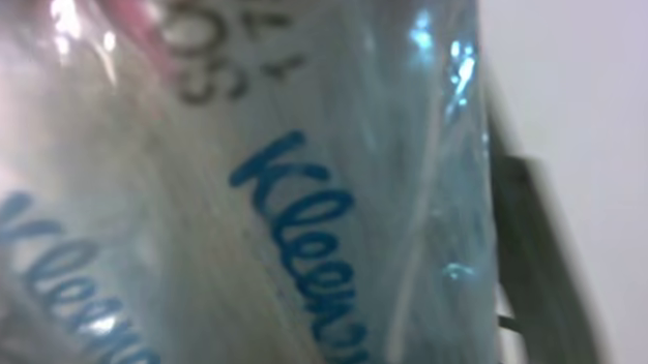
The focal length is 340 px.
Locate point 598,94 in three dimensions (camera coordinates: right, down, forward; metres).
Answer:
(0.215, -0.068, 0.260)

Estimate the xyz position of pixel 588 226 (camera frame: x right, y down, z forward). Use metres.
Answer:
(0.248, 0.042, 0.312)

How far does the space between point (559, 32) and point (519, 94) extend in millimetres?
56

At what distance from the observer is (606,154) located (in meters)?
0.275

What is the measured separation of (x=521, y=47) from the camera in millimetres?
280

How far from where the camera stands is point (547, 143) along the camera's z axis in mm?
303

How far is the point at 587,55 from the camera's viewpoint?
0.253 meters

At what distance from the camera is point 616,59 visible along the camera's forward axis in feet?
0.799

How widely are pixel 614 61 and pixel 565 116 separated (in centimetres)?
5.1

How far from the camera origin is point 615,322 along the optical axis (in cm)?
33.5

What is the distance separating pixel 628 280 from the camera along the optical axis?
308mm

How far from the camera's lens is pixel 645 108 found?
24.5 centimetres

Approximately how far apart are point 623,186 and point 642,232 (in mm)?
44

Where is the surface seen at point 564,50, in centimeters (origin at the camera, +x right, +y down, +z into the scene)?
(18.9, -10.4, 26.1)

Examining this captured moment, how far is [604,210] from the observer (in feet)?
0.971
